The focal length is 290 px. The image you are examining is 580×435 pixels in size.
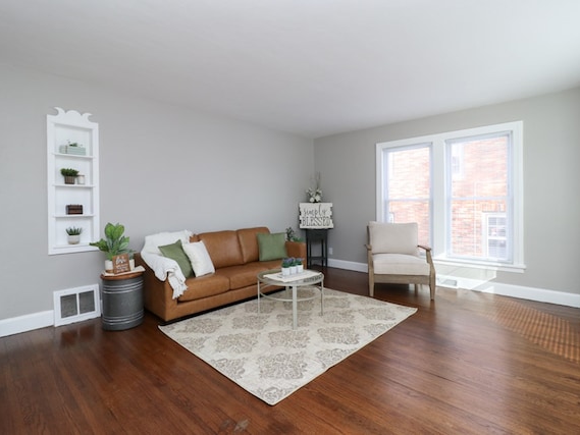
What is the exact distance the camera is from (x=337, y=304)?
3618 millimetres

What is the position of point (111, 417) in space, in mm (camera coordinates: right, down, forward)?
(-1072, 1201, 1730)

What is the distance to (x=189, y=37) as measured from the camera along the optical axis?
2410 mm

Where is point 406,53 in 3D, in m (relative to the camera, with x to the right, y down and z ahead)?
(1.10, -1.55, 2.68)

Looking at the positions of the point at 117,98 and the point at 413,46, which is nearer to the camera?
the point at 413,46

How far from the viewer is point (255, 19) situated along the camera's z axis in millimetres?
2192

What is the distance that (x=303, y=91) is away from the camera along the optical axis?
141 inches

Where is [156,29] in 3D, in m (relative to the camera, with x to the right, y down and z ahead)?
(-1.07, -1.51, 2.30)

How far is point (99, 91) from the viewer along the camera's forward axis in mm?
3411

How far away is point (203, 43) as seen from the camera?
8.20ft

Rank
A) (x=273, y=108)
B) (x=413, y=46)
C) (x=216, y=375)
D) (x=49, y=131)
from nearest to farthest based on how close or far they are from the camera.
(x=216, y=375) < (x=413, y=46) < (x=49, y=131) < (x=273, y=108)

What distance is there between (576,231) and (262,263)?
13.3 feet

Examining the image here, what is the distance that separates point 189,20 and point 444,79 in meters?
2.74

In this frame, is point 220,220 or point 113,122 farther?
point 220,220

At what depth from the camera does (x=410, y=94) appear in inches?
144

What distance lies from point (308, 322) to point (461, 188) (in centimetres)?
320

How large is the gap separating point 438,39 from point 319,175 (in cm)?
378

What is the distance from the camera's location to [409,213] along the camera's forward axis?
496cm

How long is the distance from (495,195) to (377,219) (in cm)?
181

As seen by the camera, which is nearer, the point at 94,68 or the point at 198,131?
the point at 94,68

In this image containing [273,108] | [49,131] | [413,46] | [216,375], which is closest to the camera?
[216,375]

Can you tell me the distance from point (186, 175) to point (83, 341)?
2.34 meters

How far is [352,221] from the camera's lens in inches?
220
